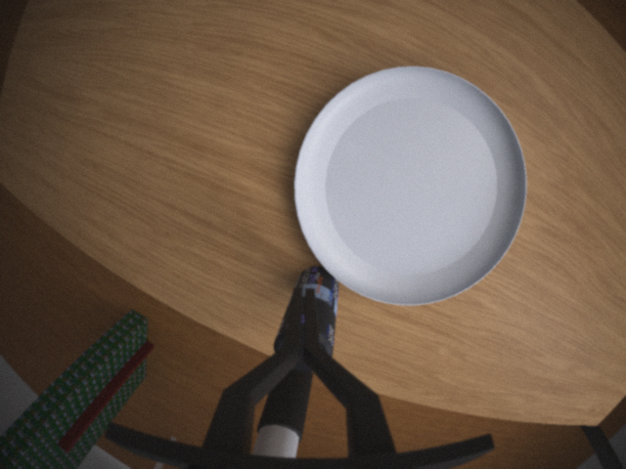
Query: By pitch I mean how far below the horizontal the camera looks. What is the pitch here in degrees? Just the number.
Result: 71
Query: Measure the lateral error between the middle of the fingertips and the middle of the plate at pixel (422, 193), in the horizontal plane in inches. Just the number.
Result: 4
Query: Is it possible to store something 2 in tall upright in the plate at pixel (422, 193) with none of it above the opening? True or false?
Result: False
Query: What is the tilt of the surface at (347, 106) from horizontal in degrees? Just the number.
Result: 24
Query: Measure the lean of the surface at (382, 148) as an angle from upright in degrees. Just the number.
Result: 90
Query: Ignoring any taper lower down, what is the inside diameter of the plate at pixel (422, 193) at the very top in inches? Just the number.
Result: 11
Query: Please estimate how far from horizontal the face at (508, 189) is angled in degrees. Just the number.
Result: 22
